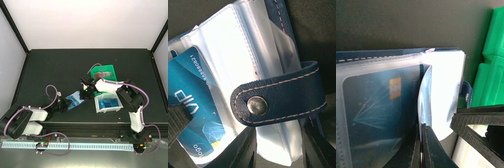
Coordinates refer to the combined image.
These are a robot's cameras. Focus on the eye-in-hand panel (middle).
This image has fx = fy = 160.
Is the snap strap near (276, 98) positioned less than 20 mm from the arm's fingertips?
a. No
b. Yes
a.
